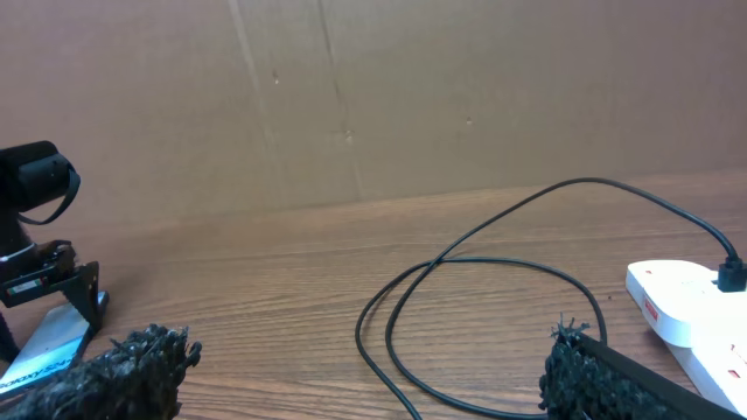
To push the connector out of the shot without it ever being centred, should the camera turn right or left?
left
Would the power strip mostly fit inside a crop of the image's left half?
no
